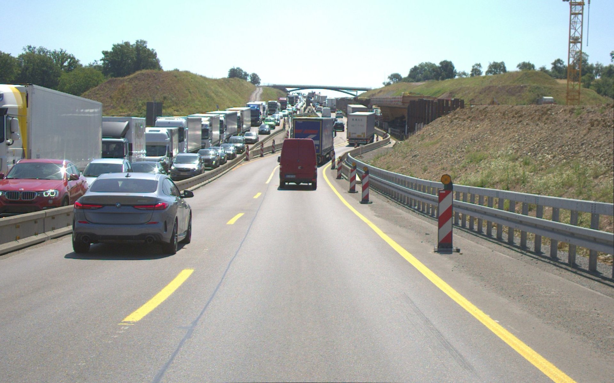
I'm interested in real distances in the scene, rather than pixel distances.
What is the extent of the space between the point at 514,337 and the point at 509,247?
1269 cm

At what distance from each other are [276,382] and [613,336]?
13.8ft

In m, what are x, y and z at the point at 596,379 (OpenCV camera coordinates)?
(2.21, 1.45, 8.31)

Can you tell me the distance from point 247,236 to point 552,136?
35195mm

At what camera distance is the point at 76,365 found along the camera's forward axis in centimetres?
845

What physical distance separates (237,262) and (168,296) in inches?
194

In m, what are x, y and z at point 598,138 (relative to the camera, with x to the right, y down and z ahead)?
(12.96, -2.14, 48.37)

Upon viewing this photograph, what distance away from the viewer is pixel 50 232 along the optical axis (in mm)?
21262

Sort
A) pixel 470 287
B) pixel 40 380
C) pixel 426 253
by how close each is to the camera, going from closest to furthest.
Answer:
1. pixel 40 380
2. pixel 470 287
3. pixel 426 253

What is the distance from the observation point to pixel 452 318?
462 inches

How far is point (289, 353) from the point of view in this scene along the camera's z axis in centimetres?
912

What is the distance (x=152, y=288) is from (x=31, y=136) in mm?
20635

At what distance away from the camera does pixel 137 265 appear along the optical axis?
16.9 m

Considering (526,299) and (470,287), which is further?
(470,287)

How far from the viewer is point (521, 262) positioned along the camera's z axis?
63.1 feet

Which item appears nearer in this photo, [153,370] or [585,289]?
[153,370]

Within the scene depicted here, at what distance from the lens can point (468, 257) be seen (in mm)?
19719

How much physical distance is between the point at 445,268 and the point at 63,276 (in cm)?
615

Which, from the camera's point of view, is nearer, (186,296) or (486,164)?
(186,296)

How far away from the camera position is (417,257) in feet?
64.0

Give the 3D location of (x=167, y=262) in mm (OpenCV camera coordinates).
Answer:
(-2218, 1197, 17706)

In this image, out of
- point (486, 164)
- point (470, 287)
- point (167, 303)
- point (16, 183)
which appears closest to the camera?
point (167, 303)

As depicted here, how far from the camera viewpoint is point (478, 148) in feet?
229
